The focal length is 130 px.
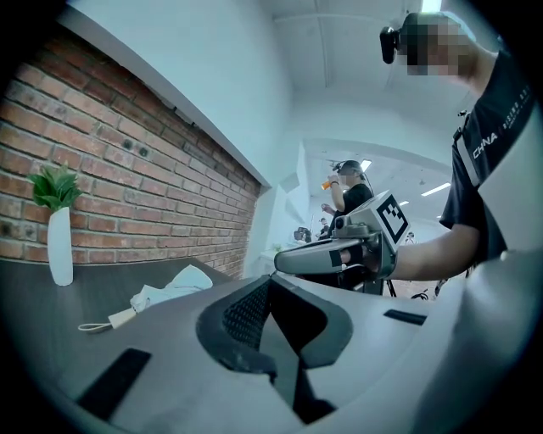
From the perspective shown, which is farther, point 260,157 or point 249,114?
point 260,157

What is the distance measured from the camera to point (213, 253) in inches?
33.32

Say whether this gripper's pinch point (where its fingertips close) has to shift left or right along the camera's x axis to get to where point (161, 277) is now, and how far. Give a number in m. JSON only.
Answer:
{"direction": "left", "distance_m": 0.421}

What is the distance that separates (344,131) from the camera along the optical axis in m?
1.228

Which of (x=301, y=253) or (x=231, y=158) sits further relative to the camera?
(x=231, y=158)

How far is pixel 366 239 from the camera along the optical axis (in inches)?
4.95

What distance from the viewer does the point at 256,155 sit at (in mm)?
917

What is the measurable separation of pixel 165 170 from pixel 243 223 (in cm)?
80.6

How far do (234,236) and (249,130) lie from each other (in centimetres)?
83.7

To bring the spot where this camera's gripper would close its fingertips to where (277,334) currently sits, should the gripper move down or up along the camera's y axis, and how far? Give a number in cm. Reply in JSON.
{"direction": "down", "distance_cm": 27.6}

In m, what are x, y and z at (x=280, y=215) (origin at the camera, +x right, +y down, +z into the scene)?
(0.114, 0.006, 1.523)

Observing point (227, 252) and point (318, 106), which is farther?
point (318, 106)

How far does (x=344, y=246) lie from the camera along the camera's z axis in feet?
0.409

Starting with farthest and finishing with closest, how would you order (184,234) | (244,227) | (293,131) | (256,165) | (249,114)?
(293,131)
(244,227)
(256,165)
(249,114)
(184,234)

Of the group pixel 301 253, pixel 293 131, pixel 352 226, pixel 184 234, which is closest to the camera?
pixel 301 253

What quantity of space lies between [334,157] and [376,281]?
3559 mm

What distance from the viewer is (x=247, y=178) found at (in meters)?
1.100

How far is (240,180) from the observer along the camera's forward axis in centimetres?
101.3

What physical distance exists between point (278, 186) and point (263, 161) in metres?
0.372

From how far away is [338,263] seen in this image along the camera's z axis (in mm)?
121

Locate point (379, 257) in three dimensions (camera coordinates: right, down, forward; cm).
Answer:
(12.1, 4.7, 11.4)

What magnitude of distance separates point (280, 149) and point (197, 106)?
1101 millimetres

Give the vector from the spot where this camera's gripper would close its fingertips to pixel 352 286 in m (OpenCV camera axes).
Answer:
(0.096, 0.038, 0.024)

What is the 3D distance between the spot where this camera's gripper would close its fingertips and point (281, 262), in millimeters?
17

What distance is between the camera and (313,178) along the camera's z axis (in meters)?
3.997

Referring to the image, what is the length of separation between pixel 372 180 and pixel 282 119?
3703mm

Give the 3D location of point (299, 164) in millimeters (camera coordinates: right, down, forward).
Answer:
(312, -569, 1345)
